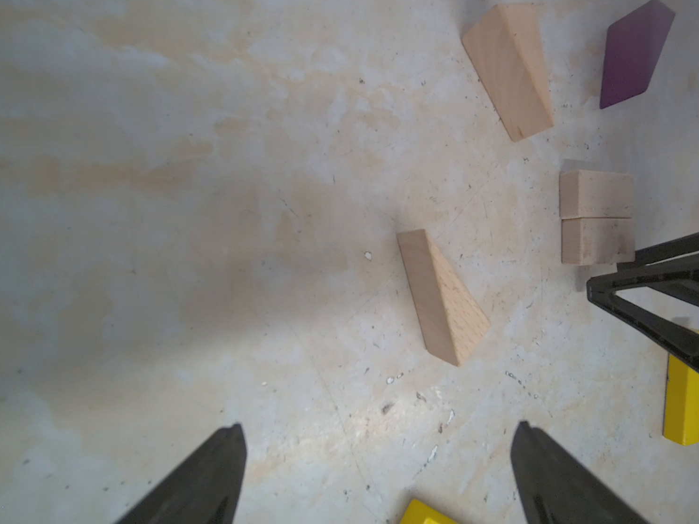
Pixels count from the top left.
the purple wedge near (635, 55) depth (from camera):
21 centimetres
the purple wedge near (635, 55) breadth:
4 centimetres
